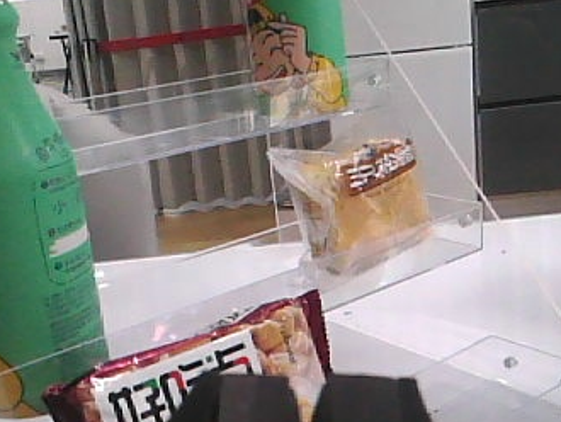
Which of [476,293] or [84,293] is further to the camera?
[476,293]

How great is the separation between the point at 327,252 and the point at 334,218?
0.03m

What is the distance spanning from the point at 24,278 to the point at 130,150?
0.374 feet

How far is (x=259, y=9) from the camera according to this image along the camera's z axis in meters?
0.54

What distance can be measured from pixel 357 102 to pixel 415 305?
0.23 metres

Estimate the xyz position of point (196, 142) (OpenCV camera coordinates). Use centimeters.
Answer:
(-4.9, -4.0, 49.0)

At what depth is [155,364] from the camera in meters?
0.36

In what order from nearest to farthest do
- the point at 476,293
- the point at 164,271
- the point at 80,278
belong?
1. the point at 80,278
2. the point at 476,293
3. the point at 164,271

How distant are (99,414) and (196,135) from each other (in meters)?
0.19

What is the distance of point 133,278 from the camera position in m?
0.92

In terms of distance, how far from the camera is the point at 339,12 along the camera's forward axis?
553 millimetres

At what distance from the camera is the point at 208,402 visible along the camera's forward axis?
10.5 cm

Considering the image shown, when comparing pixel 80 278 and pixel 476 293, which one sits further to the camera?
pixel 476 293

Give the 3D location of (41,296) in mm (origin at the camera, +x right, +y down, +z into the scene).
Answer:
(-105, 38, 371)

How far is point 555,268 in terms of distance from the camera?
77.3 centimetres

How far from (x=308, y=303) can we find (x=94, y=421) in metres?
0.13

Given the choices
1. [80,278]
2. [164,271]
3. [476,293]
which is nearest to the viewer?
[80,278]

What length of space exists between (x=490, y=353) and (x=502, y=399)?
7.0 centimetres

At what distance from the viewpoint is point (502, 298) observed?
720 millimetres

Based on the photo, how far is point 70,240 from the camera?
378mm

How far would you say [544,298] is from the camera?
70.8 centimetres

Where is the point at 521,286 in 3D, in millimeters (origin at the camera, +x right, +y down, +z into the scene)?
(217, 68, 742)

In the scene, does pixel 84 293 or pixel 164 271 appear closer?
pixel 84 293
